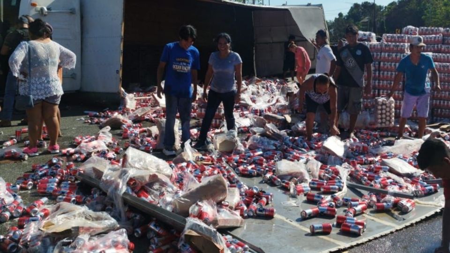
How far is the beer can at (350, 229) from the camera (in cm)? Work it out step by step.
Edge pixels: (340, 226), (363, 231)
Physical span: about 22.7 cm
Span in pixels = sqrt((363 - 340)^2 + (231 - 226)^2) = 24 px
Focal length: about 460 px
Distance = focal length * physical span / span in pixels = 460 * 22.7 / 24 = 435.1 cm
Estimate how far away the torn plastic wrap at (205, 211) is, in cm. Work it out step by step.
Edge pixels: (189, 212), (217, 212)
Physical span: about 26.5 cm
Span in pixels = 217 - 189 = 28 px
Distance = focal length * physical span / span in pixels = 460 * 26.5 / 28 = 435.4 cm
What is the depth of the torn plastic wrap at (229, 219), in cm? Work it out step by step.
Edge pixels: (216, 219), (243, 219)
Physical span: about 25.9 cm
Span in pixels = 243 - 216 = 27 px
Distance = focal length * physical span / span in pixels = 460 * 25.9 / 27 = 441.3 cm
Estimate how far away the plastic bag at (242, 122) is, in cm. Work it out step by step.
Edge pixels: (235, 122), (251, 121)
Physical span: about 33.1 cm
Span in pixels = sqrt((251 - 235)^2 + (122 - 121)^2) = 16 px
Distance = focal length * physical span / span in pixels = 460 * 33.1 / 16 = 951.6 cm
